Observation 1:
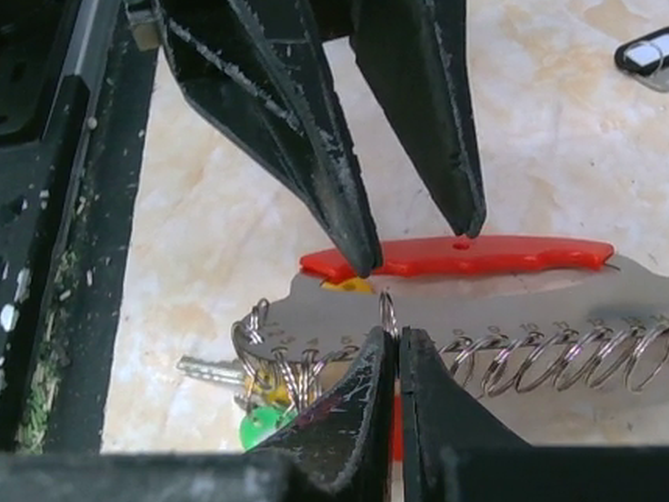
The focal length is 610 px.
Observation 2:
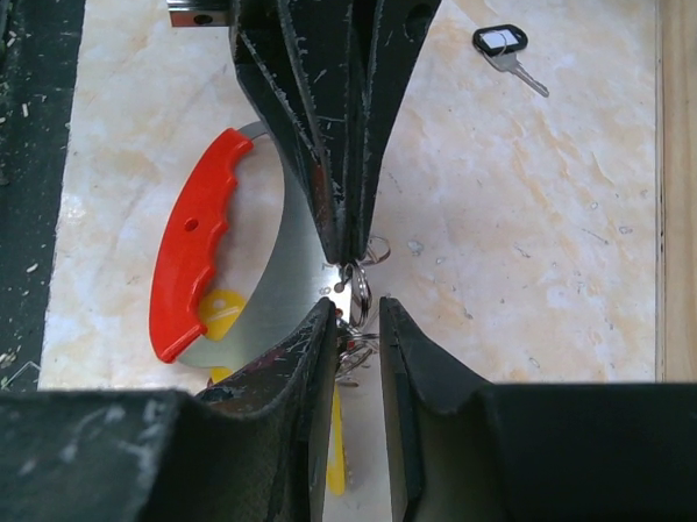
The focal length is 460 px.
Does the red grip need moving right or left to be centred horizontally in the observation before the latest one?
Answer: Left.
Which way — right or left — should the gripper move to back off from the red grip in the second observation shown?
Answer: Right.
